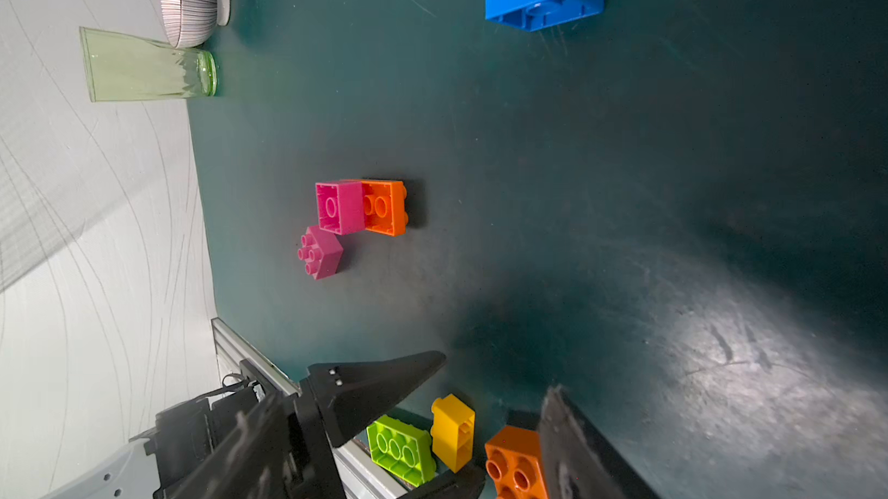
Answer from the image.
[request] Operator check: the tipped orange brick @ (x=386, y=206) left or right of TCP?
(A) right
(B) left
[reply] (B) left
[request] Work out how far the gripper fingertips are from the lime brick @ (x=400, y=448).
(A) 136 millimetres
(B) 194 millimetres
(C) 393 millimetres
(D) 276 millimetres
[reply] (B) 194 millimetres
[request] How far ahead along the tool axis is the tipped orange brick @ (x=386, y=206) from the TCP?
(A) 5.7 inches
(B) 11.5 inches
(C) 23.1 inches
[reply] (A) 5.7 inches
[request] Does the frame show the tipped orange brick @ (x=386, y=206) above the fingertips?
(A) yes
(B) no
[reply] (A) yes
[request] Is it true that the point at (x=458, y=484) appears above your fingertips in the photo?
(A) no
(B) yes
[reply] (A) no
